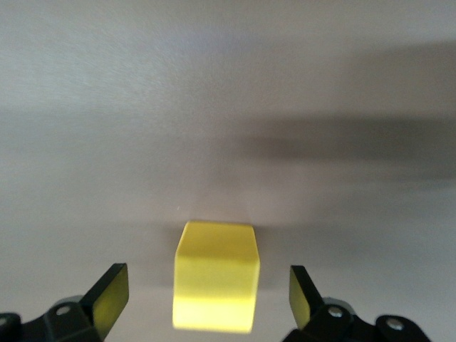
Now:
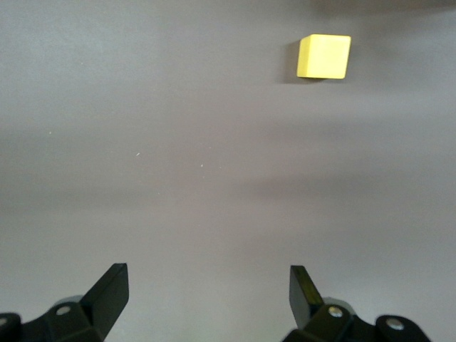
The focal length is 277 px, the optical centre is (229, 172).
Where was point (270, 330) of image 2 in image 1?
out of view
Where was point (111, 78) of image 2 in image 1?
out of view
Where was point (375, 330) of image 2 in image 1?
on the gripper
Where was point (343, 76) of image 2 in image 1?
[250, 329]
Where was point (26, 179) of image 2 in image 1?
out of view
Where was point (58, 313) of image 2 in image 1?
on the gripper
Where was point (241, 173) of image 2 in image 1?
out of view
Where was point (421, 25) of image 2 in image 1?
[416, 205]
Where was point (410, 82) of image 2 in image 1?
[397, 292]
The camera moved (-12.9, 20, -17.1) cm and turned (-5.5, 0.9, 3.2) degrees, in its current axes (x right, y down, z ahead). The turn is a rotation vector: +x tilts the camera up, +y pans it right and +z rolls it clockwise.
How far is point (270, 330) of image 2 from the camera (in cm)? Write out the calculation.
Same point in image 1: out of view, so can't triangulate
Depth: about 55.0 cm
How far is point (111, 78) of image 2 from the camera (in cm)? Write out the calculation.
Same point in image 1: out of view, so can't triangulate
Depth: about 38.5 cm
